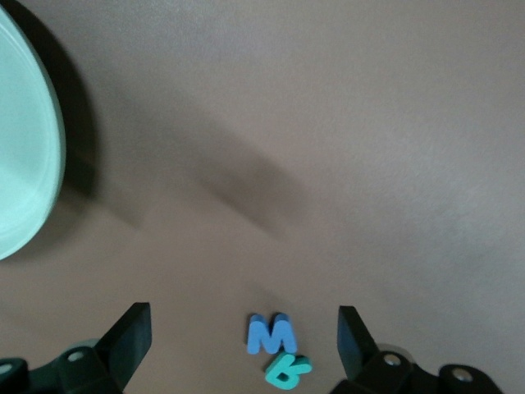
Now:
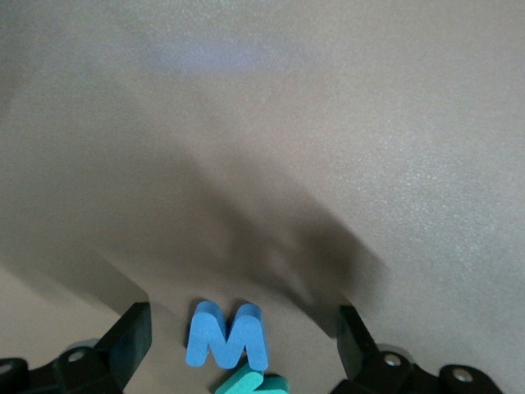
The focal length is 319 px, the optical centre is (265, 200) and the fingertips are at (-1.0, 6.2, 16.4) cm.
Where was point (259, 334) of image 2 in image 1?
[289, 331]
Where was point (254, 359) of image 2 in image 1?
[288, 346]
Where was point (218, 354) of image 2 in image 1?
[266, 345]
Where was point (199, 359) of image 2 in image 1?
[255, 349]
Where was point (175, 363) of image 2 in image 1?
[240, 354]
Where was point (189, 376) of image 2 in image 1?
[250, 361]
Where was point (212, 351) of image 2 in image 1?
[263, 344]
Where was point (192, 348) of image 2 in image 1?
[250, 344]
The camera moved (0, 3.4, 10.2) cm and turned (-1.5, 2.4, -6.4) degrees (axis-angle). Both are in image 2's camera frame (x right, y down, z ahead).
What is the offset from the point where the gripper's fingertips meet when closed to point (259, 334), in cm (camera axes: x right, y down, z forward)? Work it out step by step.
In image 1: (289, 331)
Lens distortion: small, but the shift is too small to rely on once the turn is undone
Depth ≈ 14.1 cm
Right of the camera = (x - centre x) * depth / focal length = (259 - 265) * 14.1 / 319 = -0.3 cm
Down from the camera = (y - centre y) * depth / focal length = (334 - 200) * 14.1 / 319 = 5.9 cm
From the fingertips = (right, down, depth) - fingertips = (-0.3, 5.9, 14.1) - (-1.0, 6.2, 16.4) = (0.7, -0.3, -2.3) cm
Between the fingers? yes
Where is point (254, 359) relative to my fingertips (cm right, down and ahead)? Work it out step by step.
In image 1: (288, 346)
Lens distortion: small
Without the rotation = (288, 346) rotated by (1.5, -2.4, 6.4) degrees = (259, 337)
Shift in y = 337 - 359 = -22 px
Pixels from centre = 337 - 200 = 137 px
Depth = (focal length * move down - pixels from centre * move ahead) / shift = (319 * 3.4 - 137 * 10.2) / (-22) = (1084.6 - 1397.4) / (-22) = -312.8 / (-22) = 14.2 cm
Right of the camera = (x - centre x) * depth / focal length = (254 - 265) * 14.2 / 319 = -0.5 cm
Down from the camera = (y - centre y) * depth / focal length = (359 - 200) * 14.2 / 319 = 7.1 cm
From the fingertips = (right, down, depth) - fingertips = (-0.5, 7.1, 14.2) - (-1.0, 6.2, 16.4) = (0.5, 0.9, -2.2) cm
Between the fingers? yes
